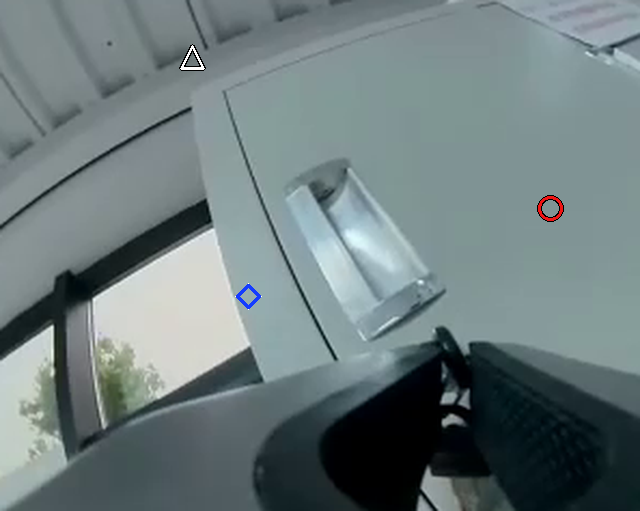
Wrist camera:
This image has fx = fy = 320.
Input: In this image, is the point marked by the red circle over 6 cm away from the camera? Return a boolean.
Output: true
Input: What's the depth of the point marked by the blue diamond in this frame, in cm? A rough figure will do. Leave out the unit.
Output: 17
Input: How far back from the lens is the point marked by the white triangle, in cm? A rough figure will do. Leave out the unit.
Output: 117
